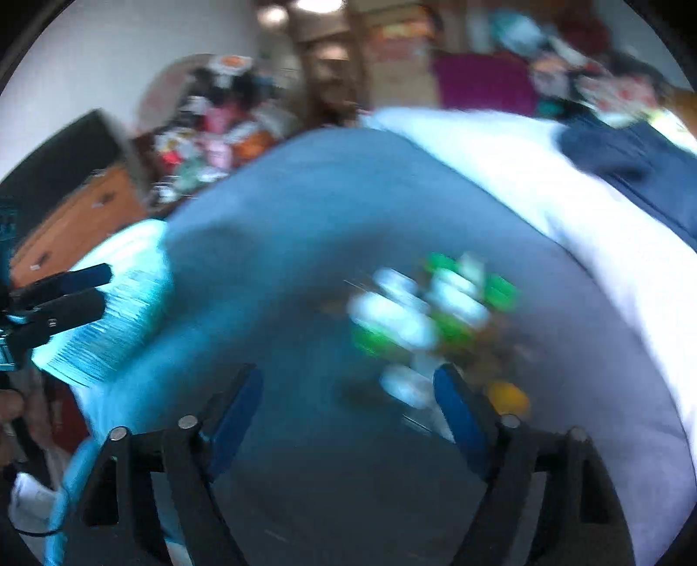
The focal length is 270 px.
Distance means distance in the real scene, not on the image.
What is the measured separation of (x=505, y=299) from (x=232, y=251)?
0.42 meters

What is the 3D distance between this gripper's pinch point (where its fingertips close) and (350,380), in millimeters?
106

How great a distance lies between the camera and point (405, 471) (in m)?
0.16

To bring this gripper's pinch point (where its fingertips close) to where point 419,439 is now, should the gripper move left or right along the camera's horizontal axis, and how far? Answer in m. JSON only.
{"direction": "right", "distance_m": 0.055}

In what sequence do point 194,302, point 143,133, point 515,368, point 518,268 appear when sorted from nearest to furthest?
point 515,368
point 518,268
point 194,302
point 143,133

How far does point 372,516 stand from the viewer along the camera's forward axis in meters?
0.14

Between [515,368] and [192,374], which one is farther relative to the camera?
[192,374]

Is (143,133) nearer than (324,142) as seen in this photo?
No

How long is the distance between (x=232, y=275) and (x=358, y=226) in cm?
20.9

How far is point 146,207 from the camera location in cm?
110.3

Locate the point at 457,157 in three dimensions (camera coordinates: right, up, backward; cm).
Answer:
(23.5, 29.1, -48.5)

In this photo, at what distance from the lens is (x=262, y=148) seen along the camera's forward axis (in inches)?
61.34

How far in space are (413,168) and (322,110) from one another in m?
2.23

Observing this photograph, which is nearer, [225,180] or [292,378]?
[292,378]

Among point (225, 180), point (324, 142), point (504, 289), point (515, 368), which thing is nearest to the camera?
point (515, 368)

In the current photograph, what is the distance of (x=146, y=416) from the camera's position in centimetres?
21.1

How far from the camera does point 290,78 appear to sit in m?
1.78

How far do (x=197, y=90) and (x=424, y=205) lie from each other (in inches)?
72.60

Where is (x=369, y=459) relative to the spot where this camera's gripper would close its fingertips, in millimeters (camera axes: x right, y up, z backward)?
(16, -88, -45)

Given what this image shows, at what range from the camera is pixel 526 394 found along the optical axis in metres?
0.18

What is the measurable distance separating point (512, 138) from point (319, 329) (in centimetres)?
50.0

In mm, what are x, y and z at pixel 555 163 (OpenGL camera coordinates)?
(321, 200, -282)

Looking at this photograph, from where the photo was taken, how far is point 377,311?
0.27 meters

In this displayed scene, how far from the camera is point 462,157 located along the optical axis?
0.47m

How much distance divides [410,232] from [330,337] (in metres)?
0.21

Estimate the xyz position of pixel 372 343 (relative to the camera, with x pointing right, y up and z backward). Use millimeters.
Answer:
(23, -46, -244)

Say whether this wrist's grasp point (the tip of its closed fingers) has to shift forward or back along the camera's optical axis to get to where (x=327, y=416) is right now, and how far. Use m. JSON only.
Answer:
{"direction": "forward", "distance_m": 0.077}
